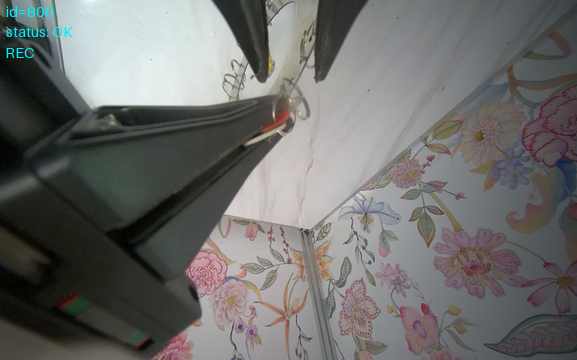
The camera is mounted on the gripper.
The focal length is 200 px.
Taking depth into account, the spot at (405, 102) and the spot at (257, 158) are 488 millimetres apart.
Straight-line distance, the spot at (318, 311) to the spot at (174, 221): 804 millimetres.
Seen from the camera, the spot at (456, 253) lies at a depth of 477 millimetres.
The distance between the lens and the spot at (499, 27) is 368 millimetres.
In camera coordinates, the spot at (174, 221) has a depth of 64 millimetres.
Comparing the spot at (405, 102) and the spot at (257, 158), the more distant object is the spot at (405, 102).
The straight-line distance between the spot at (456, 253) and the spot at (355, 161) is 314 millimetres.
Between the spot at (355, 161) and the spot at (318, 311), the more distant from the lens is the spot at (318, 311).
